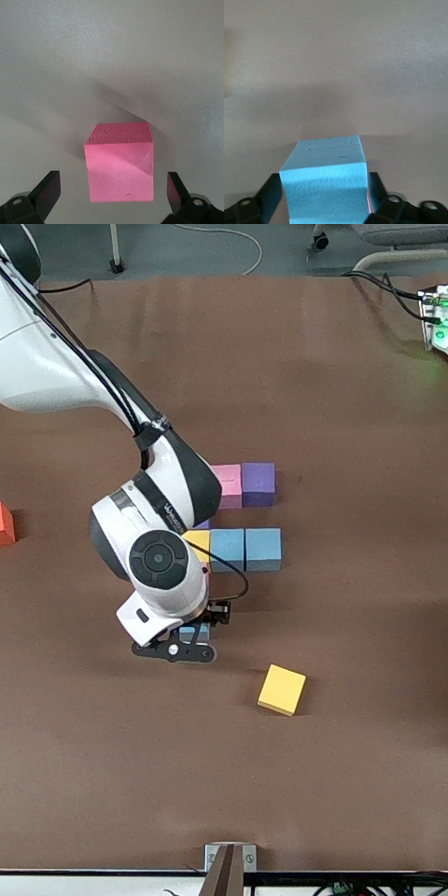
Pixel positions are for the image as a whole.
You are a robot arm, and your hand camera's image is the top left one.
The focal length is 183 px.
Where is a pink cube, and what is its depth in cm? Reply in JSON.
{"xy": [120, 168], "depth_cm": 16.1}
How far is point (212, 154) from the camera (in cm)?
21.9
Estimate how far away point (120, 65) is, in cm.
19.6
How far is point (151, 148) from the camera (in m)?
0.16
